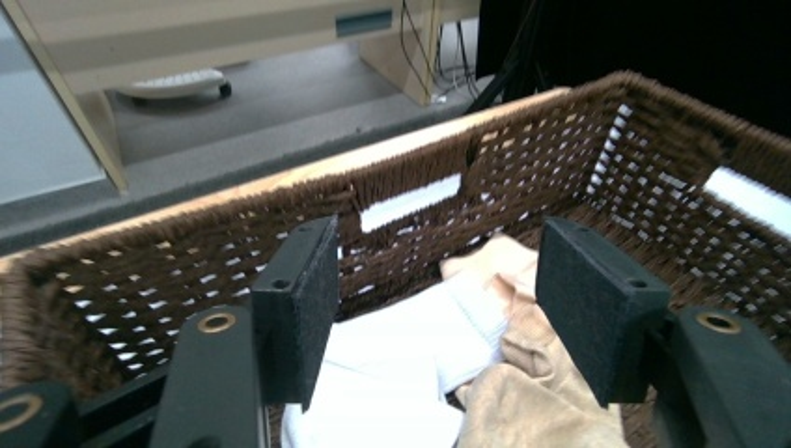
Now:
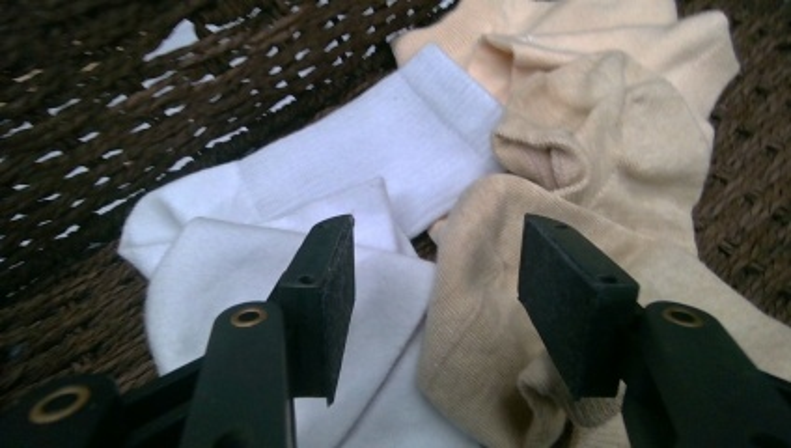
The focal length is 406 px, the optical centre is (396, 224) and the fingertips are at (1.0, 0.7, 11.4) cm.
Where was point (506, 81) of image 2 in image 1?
[509, 303]
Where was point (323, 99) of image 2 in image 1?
[392, 291]
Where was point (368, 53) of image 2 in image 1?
[424, 265]
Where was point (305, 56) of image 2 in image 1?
[391, 267]
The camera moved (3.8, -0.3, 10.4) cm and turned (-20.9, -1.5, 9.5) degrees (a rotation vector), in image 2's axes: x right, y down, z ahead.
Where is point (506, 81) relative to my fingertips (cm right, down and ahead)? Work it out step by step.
In image 1: (509, 303)
Lens distortion: small
Without the rotation = (509, 303) rotated by (20.9, 1.5, -9.5) degrees = (520, 133)
Shift in y = 133 - 81 = 52 px
Pixels from centre = 133 - 224 = -91 px
Depth = (focal length * move down - pixels from centre * move ahead) / shift = (406 * (-0.3) - (-91) * 10.4) / 52 = (-121.8 - (-946.4)) / 52 = 824.6 / 52 = 15.9 cm
Right of the camera = (x - centre x) * depth / focal length = (506 - 396) * 15.9 / 406 = 4.3 cm
Down from the camera = (y - centre y) * depth / focal length = (81 - 224) * 15.9 / 406 = -5.6 cm
Offset = (right, down, depth) - fingertips = (4.3, -5.6, 15.9) - (1.0, 0.7, 11.4) = (3.3, -6.3, 4.5) cm
Is that point where the fingertips would close? no
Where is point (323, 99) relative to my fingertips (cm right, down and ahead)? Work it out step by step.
In image 1: (392, 291)
Lens distortion: small
Without the rotation = (392, 291) rotated by (20.9, 1.5, -9.5) degrees = (401, 141)
Shift in x = 401 - 323 = 78 px
Pixels from centre = 401 - 396 = 5 px
Depth = (focal length * move right - pixels from centre * move ahead) / shift = (406 * 3.8 - 5 * 10.4) / 78 = (1542.8 - 52) / 78 = 1490.8 / 78 = 19.1 cm
Right of the camera = (x - centre x) * depth / focal length = (323 - 396) * 19.1 / 406 = -3.4 cm
Down from the camera = (y - centre y) * depth / focal length = (99 - 224) * 19.1 / 406 = -5.9 cm
Offset = (right, down, depth) - fingertips = (-3.4, -5.9, 19.1) - (1.0, 0.7, 11.4) = (-4.4, -6.6, 7.7) cm
Is that point where the fingertips would close? no
